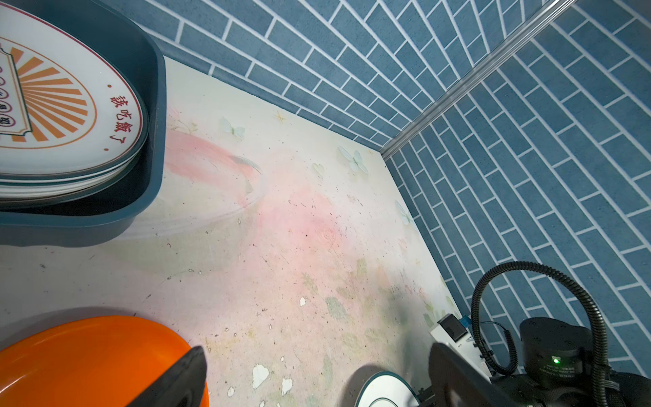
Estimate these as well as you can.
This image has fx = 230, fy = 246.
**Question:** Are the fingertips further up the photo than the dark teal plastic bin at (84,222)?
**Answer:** no

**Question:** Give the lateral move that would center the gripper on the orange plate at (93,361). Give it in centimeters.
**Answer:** left 16.2

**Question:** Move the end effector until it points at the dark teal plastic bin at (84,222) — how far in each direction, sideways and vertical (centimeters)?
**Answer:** left 15.0; up 2.1

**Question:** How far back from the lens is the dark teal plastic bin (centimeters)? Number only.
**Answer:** 14.9

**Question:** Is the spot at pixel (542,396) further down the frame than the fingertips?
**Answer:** yes

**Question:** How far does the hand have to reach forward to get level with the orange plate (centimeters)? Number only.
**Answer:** 4.7

